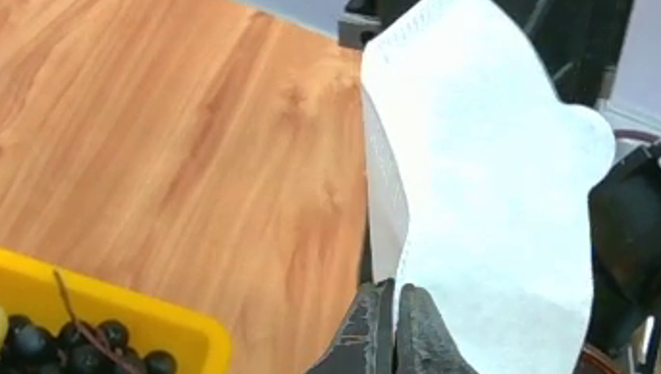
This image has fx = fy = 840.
distance from camera to the point at 284,209 (centimetres) = 59.3
sensor-to-point at 103,334 distance (centimetres) = 41.5
depth reading for the point at 538,351 (centimetres) = 14.7
the point at 162,10 depth value (centimetres) = 70.6
the point at 417,228 distance from viewpoint (centimetres) = 15.1
the point at 594,199 vs the point at 230,83 nearer camera = point at 594,199
